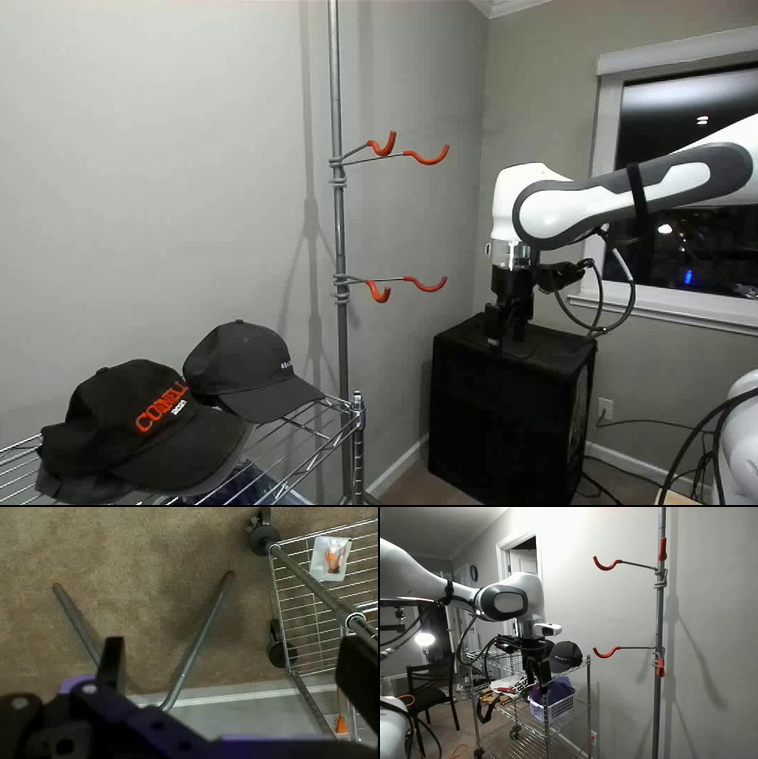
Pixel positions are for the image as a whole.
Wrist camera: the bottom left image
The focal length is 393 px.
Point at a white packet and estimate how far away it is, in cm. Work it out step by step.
Pixel: (329, 559)
Edge pixels: (311, 555), (347, 562)
Apparent span = sqrt((347 - 311)**2 + (562 - 555)**2) = 37 px
Actual span ~ 9.2 cm
Depth = focal length * actual span / apparent span = 393 * 9.2 / 37 = 97.7 cm
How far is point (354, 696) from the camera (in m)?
0.15
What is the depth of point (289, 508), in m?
1.21
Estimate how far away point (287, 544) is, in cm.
108.0
